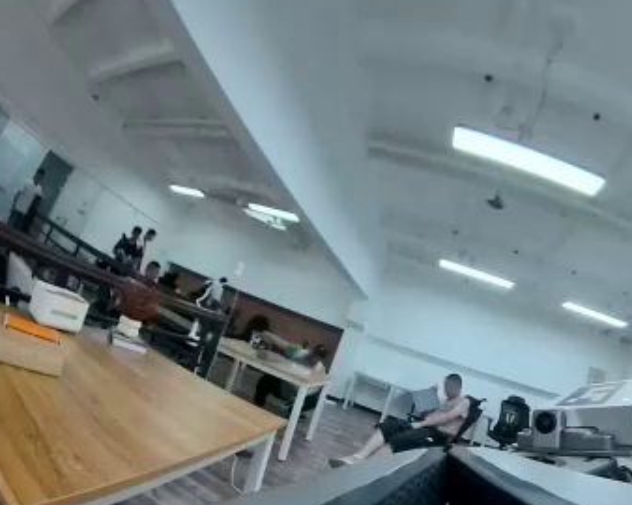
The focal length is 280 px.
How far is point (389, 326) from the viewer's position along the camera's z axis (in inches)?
204.04

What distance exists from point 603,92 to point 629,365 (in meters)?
5.33

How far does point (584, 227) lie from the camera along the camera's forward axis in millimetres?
2425

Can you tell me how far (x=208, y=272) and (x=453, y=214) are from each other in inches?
206.56

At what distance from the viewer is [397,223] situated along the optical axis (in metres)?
4.97

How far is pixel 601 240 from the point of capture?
252.5cm

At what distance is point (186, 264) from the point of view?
689.0 cm

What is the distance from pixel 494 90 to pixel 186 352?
3.62m

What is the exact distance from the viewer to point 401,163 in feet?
11.59

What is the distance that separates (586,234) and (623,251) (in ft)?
2.22

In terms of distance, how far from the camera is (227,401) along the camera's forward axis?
115.4 centimetres

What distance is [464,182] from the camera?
3204 mm

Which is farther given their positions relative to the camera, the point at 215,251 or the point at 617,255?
the point at 215,251

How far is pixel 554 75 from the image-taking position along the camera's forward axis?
177.1 centimetres

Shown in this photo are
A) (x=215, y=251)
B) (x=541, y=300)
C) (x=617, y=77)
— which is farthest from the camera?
(x=215, y=251)

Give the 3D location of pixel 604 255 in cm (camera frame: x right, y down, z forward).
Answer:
(400.7, -15.9, 265.2)

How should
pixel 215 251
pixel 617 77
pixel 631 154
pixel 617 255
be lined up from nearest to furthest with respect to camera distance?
pixel 617 77, pixel 631 154, pixel 617 255, pixel 215 251

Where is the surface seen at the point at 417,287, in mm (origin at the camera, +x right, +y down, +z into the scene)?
(1937, 651, 5263)

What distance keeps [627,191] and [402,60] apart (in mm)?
2928

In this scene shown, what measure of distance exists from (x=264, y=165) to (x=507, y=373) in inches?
196.12

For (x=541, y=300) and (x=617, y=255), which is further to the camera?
(x=541, y=300)

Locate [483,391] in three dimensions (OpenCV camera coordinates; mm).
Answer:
(2840, 2507, 4016)
